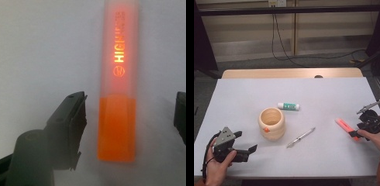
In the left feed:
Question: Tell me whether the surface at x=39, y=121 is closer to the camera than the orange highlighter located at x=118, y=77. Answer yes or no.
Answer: No

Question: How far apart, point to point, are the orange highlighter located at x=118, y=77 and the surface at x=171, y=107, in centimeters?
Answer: 4.4 cm

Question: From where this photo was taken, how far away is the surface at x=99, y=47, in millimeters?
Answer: 129 mm

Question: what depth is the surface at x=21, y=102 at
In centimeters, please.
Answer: 13.6 cm

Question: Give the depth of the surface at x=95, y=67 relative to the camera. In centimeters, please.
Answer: 12.7 cm

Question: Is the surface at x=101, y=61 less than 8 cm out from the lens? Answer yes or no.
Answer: No

